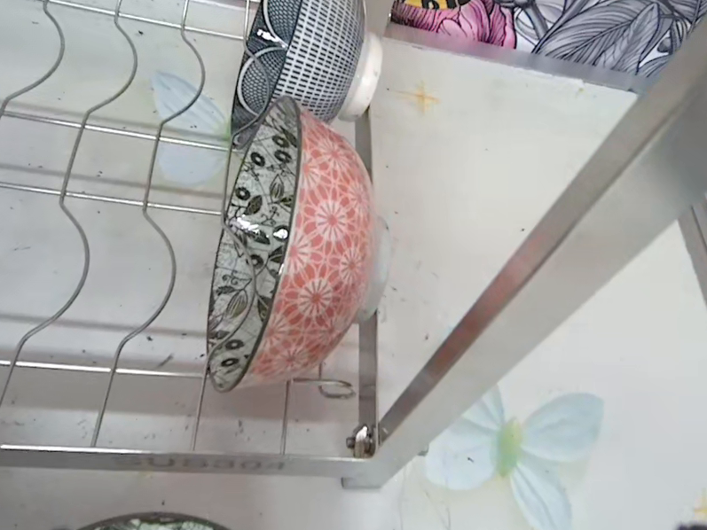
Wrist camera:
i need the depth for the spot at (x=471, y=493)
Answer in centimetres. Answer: 31.4 centimetres
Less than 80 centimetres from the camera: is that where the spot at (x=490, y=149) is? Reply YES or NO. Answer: YES
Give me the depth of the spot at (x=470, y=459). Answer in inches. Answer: 12.7 inches
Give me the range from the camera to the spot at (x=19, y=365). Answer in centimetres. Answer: 29.1 centimetres
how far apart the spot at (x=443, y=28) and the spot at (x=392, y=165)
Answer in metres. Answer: 0.175 metres
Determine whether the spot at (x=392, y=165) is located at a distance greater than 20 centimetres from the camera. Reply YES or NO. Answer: YES
